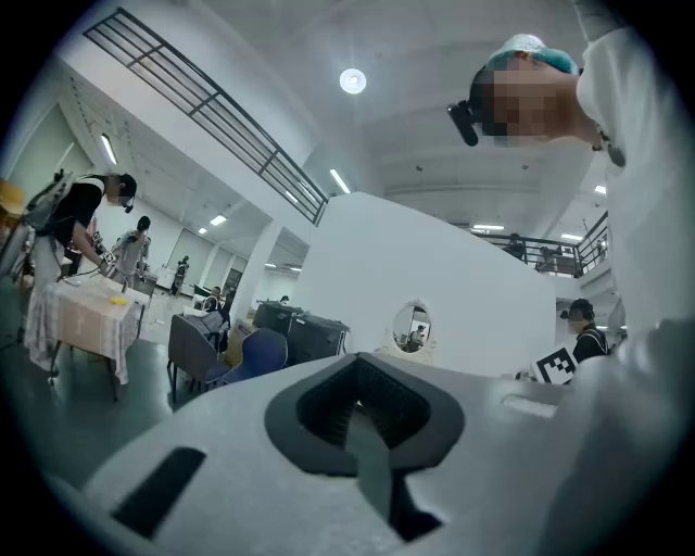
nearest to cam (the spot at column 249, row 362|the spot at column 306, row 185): the spot at column 249, row 362
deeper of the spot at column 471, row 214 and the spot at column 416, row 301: the spot at column 471, row 214
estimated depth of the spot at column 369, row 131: 3.53 metres
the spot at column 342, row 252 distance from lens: 2.73 metres
